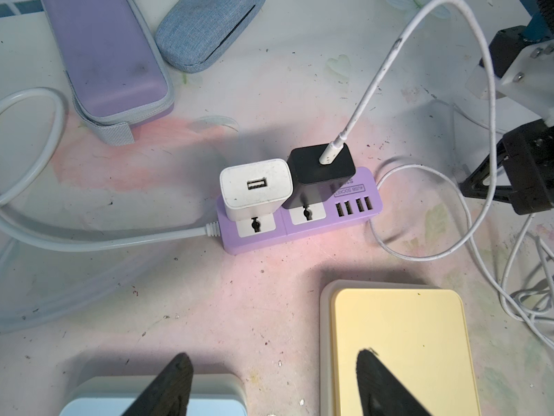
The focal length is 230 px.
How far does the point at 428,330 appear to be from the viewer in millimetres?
198

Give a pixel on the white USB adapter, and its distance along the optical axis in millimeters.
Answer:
(254, 187), 151 millimeters

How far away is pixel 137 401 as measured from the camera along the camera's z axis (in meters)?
0.065

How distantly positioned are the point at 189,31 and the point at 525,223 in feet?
1.407

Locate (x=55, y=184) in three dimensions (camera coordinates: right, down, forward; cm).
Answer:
(-19.9, -2.0, 20.7)

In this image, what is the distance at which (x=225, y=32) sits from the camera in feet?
0.875

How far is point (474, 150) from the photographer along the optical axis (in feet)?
1.018

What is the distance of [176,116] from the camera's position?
0.248 m

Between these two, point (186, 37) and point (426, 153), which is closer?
point (186, 37)

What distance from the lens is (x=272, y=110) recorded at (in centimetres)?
27.2

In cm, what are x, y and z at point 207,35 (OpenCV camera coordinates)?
(-7.3, -16.7, 25.2)

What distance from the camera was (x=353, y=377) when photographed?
0.572ft

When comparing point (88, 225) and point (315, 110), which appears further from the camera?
point (315, 110)

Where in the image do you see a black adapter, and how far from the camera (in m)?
[319, 169], 0.170 m

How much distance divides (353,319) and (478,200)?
22.9 cm

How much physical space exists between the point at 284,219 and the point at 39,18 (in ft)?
1.063

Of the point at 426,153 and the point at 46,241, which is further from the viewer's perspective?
the point at 426,153

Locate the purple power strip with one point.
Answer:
[307, 232]

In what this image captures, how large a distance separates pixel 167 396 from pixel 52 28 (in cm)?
29.3

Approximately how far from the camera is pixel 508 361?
24.0 cm
